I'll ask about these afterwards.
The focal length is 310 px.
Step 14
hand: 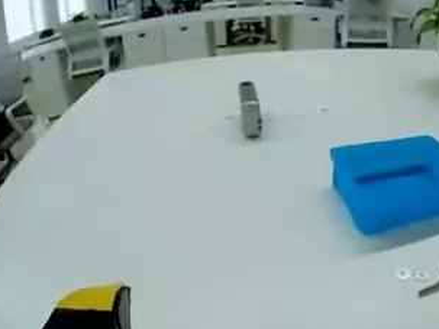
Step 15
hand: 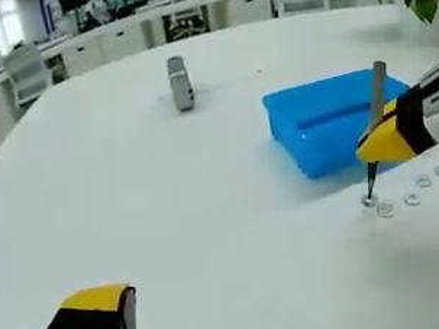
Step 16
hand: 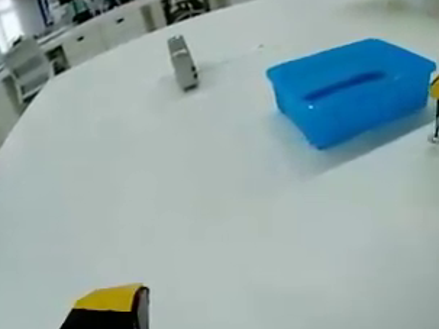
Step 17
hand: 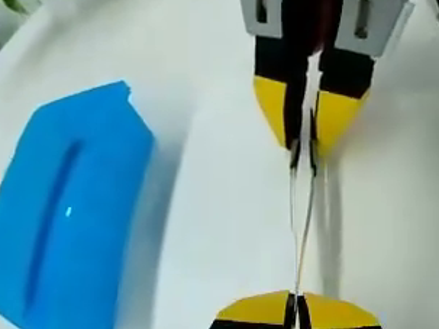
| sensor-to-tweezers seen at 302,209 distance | 16.3 cm |
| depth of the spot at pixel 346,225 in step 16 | 22.0 cm |
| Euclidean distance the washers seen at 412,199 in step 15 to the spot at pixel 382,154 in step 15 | 9.3 cm |
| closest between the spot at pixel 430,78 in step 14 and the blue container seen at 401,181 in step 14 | the blue container seen at 401,181 in step 14 |
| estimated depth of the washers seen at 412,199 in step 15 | 24.2 cm |
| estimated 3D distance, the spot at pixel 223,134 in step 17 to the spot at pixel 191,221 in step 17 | 6.5 cm |
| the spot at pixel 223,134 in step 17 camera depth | 21.4 cm |
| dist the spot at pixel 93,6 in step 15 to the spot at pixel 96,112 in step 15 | 525.7 cm |
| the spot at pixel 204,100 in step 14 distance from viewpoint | 72.6 cm |
